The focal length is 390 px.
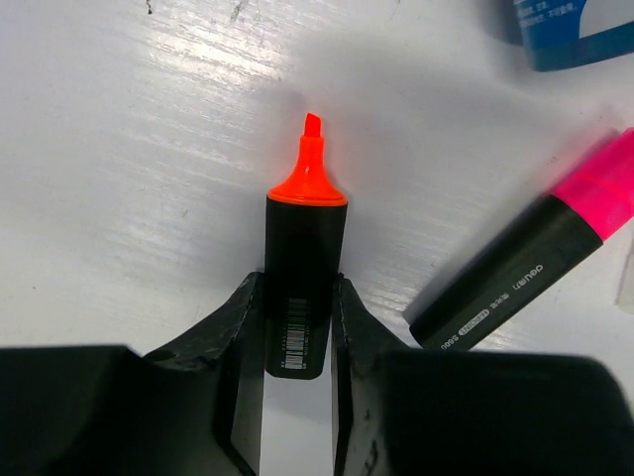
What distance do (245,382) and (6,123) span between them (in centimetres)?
11.6

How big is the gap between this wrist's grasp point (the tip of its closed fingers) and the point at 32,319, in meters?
0.106

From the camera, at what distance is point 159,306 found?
0.495 feet

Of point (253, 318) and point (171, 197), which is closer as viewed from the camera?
point (253, 318)

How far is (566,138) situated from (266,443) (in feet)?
0.571

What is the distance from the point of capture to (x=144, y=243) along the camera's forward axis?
142mm

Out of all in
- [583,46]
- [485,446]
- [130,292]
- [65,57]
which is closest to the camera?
[485,446]

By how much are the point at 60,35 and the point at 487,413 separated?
14.9cm

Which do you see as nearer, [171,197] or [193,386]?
[193,386]

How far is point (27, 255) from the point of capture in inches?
5.58

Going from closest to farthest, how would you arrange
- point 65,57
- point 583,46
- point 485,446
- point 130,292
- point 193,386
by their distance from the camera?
point 485,446
point 193,386
point 583,46
point 65,57
point 130,292

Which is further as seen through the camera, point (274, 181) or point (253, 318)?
point (274, 181)

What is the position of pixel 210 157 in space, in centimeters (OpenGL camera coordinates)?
(-3.6, 2.9, -13.3)

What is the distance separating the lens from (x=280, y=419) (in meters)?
0.172

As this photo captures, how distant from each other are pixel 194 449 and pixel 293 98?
0.104 metres

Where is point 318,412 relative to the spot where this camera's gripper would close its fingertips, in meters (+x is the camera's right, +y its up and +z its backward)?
(0.007, -0.059, -0.022)

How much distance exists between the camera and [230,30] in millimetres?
120

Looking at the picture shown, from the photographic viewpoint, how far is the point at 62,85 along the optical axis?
0.404 feet

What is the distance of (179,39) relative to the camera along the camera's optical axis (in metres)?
0.120

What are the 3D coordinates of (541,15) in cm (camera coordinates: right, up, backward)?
(5.4, 5.4, -9.3)

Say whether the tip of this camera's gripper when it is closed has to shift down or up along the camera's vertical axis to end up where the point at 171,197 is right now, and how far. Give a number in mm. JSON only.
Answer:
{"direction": "up", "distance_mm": 32}

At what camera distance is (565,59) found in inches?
3.70

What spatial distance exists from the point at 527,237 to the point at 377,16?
0.089 metres

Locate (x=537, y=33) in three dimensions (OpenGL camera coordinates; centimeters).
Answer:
(5.5, 5.2, -9.7)

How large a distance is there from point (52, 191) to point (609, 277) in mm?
213

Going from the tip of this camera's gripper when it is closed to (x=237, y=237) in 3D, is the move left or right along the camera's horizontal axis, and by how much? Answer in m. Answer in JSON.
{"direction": "left", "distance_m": 0.023}

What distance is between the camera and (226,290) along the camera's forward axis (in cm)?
15.0
